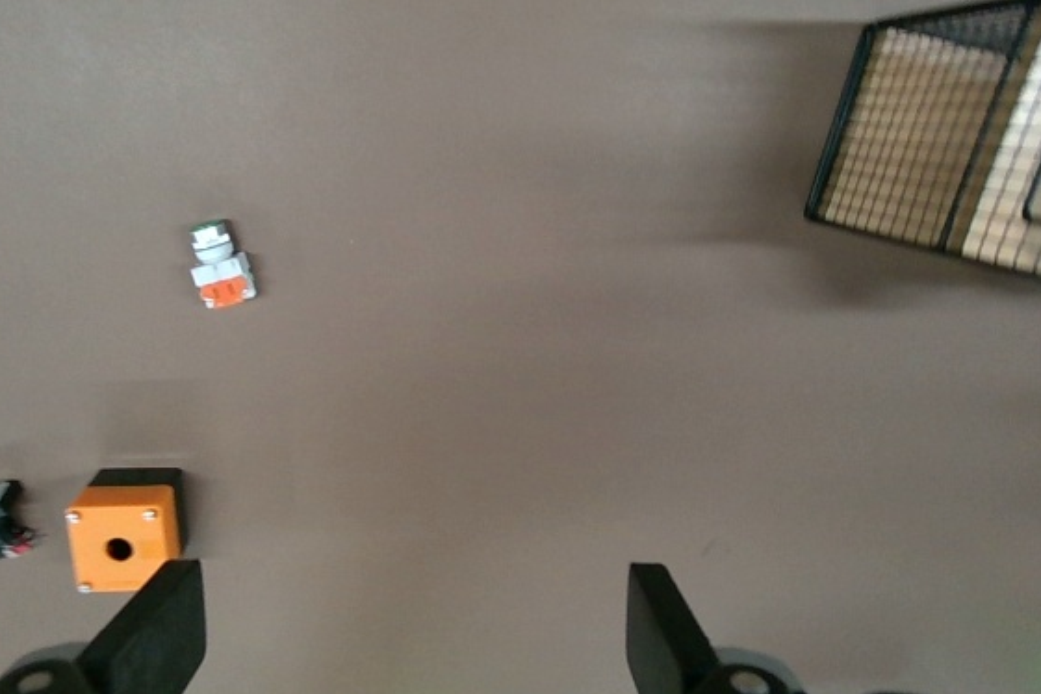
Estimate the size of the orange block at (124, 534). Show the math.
Actual size ~ 8.4 cm
Edge pixels: (124, 487), (124, 591)
Apparent size = 591 - 487 = 104 px
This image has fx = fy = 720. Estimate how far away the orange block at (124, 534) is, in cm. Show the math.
Distance = focal length * actual size / apparent size = 720 * 8.4 / 104 = 58.2 cm
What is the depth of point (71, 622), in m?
0.649
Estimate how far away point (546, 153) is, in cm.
56.8
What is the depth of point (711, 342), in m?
0.630
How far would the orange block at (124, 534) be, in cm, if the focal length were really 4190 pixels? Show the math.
Distance = focal length * actual size / apparent size = 4190 * 8.4 / 104 = 338.4 cm
